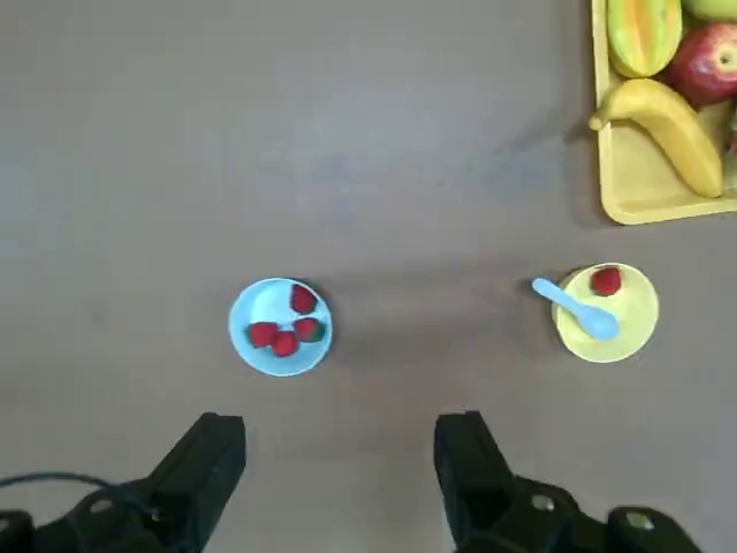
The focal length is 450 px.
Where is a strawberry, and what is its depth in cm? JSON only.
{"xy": [606, 281], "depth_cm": 52.0}
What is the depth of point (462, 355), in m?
0.575
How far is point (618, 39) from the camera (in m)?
0.464
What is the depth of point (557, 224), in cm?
54.4
